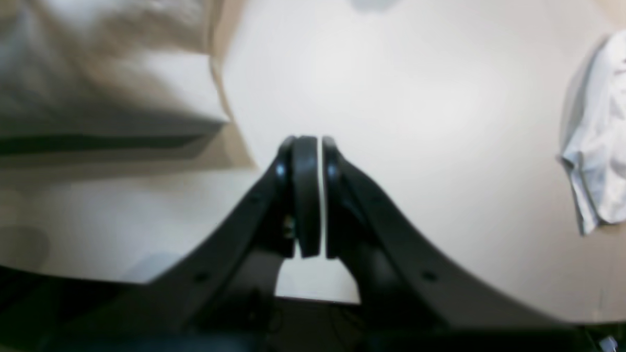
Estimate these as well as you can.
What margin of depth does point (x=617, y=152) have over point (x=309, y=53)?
5.1 inches
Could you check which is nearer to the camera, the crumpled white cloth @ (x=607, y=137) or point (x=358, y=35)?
point (x=358, y=35)
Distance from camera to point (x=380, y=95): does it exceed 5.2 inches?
yep
